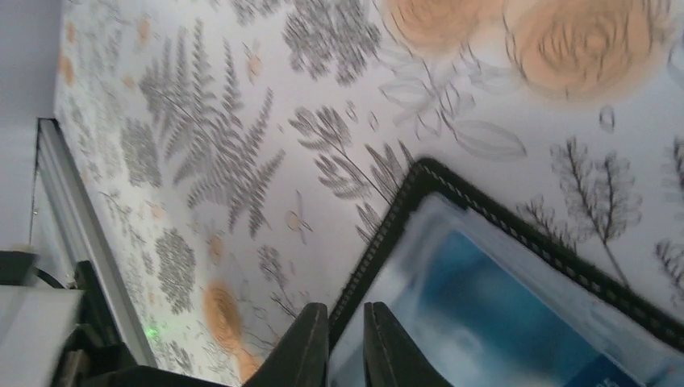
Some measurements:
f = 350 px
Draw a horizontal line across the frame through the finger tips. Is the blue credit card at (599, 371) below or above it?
below
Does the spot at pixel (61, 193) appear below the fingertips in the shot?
no
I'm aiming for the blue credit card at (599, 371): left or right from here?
right
